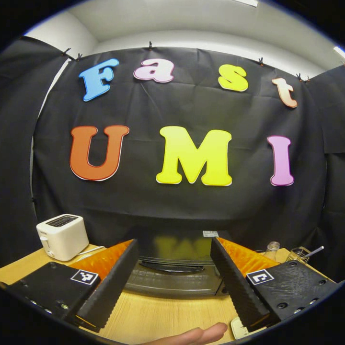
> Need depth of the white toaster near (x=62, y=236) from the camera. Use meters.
about 0.394 m
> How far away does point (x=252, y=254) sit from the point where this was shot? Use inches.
about 3.8 in
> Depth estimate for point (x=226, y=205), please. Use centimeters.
about 65.0 cm
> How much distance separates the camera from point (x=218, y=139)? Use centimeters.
about 67.9 cm
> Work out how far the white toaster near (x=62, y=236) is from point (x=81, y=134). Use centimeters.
about 55.1 cm
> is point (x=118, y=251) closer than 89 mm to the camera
no
